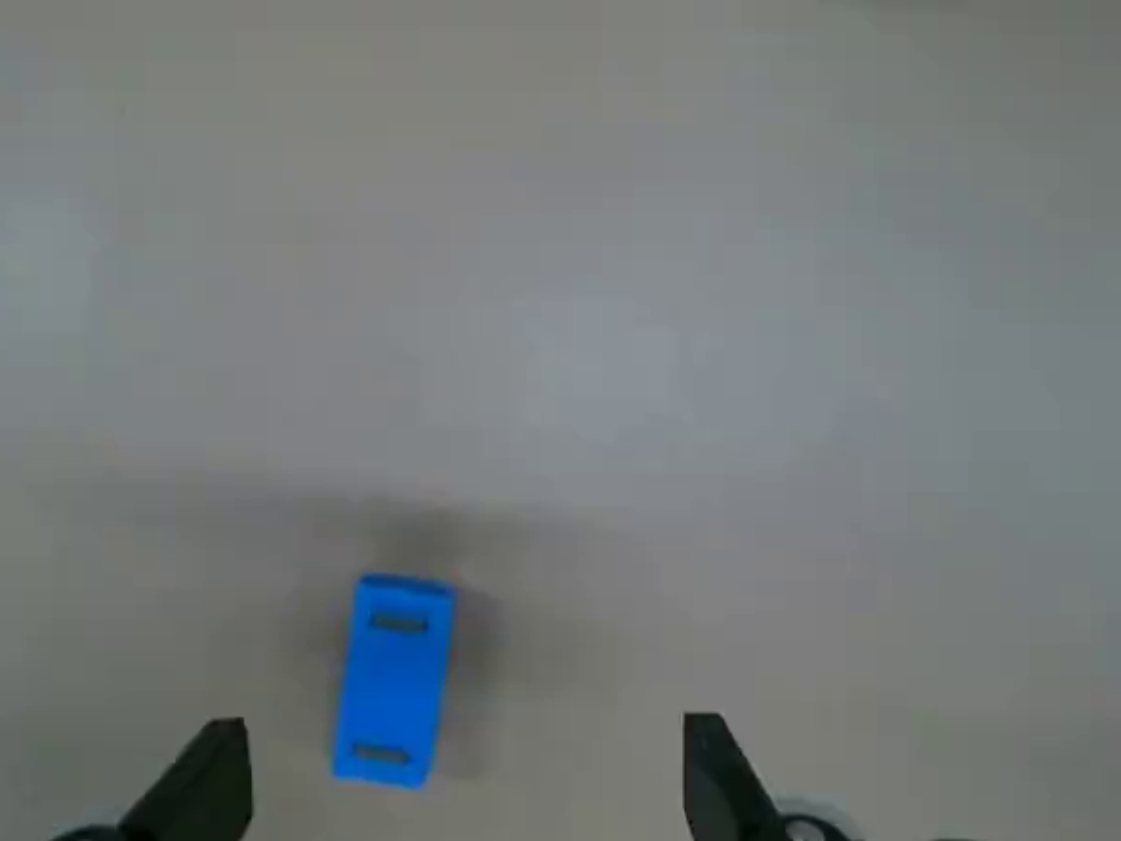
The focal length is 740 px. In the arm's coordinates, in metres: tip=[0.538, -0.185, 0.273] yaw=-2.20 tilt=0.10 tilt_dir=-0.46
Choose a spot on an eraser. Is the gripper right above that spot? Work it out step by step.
Eraser: pixel (393, 676)
Spot straight below the gripper: (508, 547)
Error right in the picture ≈ -0.060 m
Error up in the picture ≈ -0.065 m
Picture right, in the arm's axes = (cos(yaw), sin(yaw)) = (cos(-2.20), sin(-2.20)) = (-0.589, -0.808)
Picture up, in the arm's axes = (-sin(yaw), cos(yaw)) = (0.808, -0.589)
Move = error right × picture right + error up × picture up = -0.060 × (-0.589, -0.808) + (-0.065) × (0.808, -0.589) = (-0.017, 0.087) m
Target = tip + move = (0.538, -0.185) + (-0.017, 0.087) = (0.521, -0.098) m
Distance to move = √((-0.017)² + 0.087²) = 0.089 m
Lined up (within 0.02 m)? 0.089 ≥ 0.02, so no
